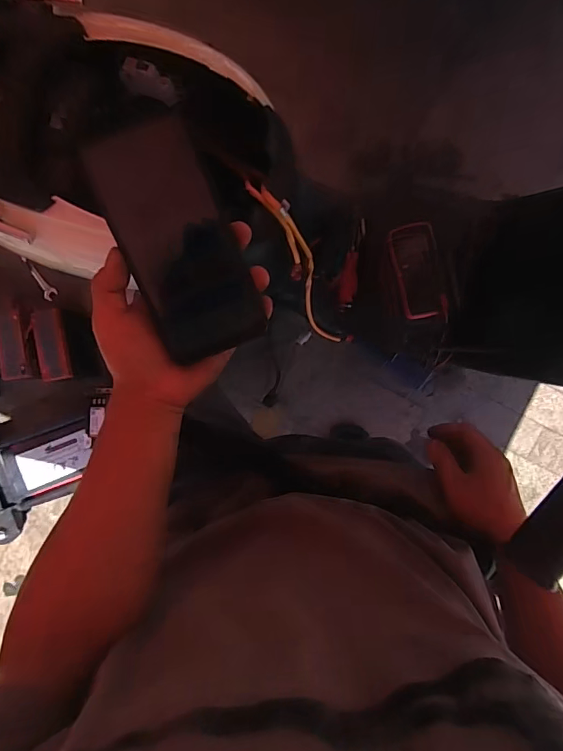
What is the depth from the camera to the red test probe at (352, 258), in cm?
94.9
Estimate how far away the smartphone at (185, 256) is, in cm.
32.0
